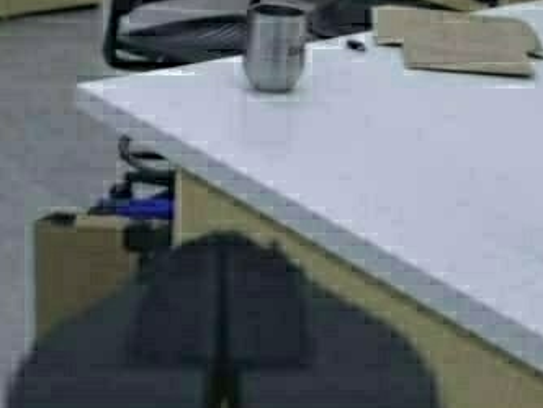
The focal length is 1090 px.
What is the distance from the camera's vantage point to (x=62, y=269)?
2.017 m

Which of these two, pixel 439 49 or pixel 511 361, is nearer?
pixel 511 361

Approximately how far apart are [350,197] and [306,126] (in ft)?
0.672

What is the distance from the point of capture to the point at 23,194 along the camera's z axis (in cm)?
303.4

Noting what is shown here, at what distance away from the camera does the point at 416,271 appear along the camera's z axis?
3.232 ft

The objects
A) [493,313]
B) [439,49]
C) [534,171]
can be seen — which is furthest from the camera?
[439,49]

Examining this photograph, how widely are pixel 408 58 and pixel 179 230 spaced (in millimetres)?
473

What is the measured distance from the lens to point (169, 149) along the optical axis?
1.235m

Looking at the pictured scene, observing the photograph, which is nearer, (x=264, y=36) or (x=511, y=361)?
(x=511, y=361)

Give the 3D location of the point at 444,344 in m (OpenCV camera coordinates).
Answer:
(0.158, 0.129, 1.001)

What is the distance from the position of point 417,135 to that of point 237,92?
0.799ft

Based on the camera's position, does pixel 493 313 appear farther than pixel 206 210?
No

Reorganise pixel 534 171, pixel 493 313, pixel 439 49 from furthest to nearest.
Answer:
pixel 439 49 → pixel 534 171 → pixel 493 313

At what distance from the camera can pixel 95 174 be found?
319.6 centimetres

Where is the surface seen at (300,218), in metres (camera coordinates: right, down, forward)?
(0.029, 0.015, 1.097)

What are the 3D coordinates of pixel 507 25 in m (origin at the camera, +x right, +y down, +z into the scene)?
(0.378, -0.285, 1.756)

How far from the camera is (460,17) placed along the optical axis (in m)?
1.758

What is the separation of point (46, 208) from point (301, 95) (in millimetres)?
1698

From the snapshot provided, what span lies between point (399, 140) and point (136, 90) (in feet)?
1.111

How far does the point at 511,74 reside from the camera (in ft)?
5.091

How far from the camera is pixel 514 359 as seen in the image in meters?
0.940

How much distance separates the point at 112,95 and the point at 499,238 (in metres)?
0.536

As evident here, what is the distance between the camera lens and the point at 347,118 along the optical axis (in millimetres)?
1330
